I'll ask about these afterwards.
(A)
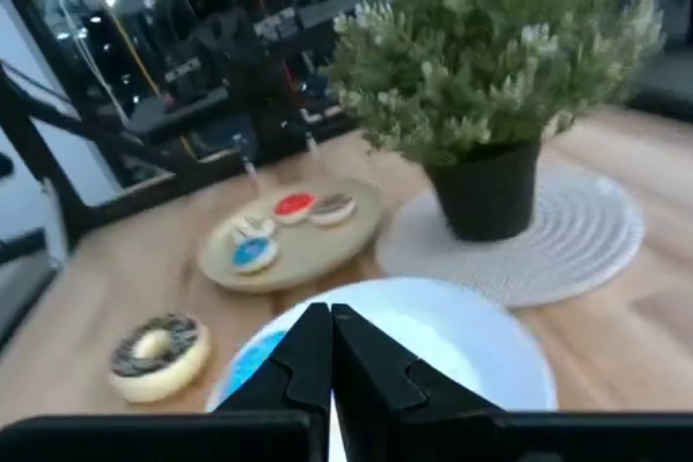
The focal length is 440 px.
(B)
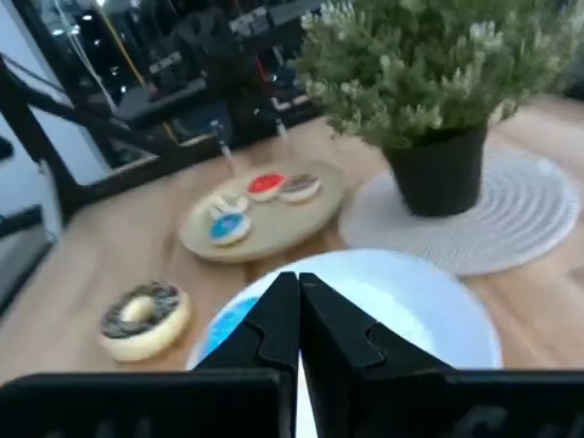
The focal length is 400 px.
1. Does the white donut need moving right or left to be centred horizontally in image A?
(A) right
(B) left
(A)
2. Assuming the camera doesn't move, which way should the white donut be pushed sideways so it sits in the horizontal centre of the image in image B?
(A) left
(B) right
(B)
